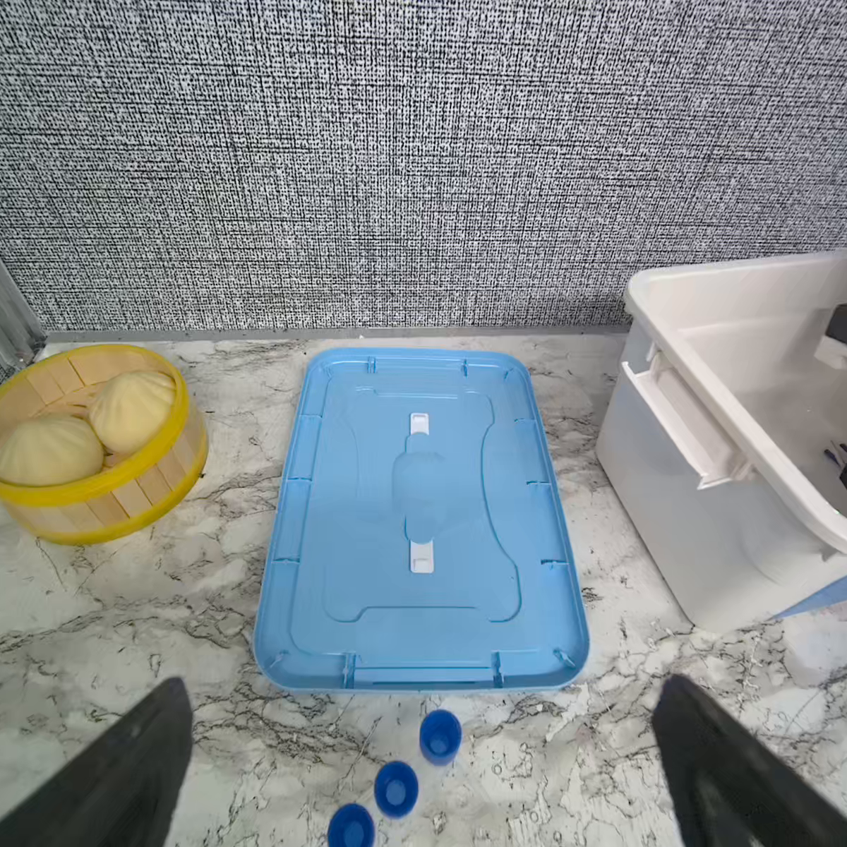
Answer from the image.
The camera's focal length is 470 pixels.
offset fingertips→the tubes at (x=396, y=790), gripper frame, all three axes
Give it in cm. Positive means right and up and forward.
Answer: [-0.8, -9.5, +3.7]
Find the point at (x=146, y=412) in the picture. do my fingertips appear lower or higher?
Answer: lower
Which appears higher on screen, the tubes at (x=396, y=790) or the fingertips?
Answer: the fingertips
